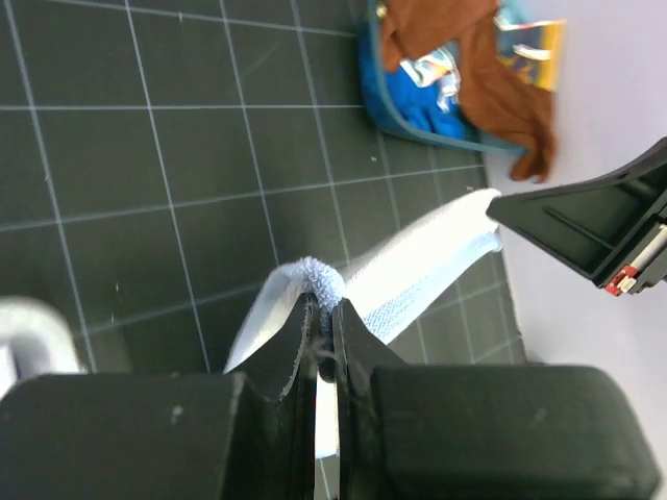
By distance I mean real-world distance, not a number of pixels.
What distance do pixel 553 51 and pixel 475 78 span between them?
130 millimetres

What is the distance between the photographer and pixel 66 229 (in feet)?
1.264

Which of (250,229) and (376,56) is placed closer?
(250,229)

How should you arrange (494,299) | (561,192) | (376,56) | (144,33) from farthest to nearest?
1. (494,299)
2. (376,56)
3. (144,33)
4. (561,192)

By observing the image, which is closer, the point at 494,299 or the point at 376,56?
the point at 376,56

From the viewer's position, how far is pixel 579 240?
265mm

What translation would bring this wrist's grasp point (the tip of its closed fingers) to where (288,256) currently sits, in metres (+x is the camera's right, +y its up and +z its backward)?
(-0.055, 0.013, -0.363)

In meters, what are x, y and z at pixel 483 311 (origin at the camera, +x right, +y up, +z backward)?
(0.259, -0.104, -0.712)

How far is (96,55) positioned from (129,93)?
0.148ft

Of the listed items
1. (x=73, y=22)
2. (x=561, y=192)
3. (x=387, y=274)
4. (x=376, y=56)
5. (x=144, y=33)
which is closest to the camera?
(x=387, y=274)

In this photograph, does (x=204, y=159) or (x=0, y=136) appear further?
(x=204, y=159)

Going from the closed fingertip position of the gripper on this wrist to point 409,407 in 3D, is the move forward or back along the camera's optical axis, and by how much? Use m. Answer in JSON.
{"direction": "back", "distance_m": 0.117}

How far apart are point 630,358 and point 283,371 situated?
812mm

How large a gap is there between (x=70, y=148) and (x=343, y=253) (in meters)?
0.332

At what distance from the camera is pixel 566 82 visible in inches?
26.47

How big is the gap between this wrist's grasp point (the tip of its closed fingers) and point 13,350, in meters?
0.297

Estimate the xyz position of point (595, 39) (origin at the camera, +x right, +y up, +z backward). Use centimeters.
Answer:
(40.5, 33.1, -62.8)

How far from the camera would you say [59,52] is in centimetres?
39.4

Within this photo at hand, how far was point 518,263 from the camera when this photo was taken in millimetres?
783

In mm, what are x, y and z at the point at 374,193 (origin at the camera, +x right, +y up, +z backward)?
(59, 86, -599)

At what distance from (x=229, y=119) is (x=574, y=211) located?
381mm

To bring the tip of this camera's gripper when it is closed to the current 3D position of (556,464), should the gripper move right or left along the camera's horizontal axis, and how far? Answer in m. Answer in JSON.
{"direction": "right", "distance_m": 0.020}

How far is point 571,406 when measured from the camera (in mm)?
32

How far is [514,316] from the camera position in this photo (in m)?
0.761

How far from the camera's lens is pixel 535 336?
817mm

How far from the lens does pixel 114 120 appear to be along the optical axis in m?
0.416

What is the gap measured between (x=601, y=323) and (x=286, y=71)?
2.193 ft
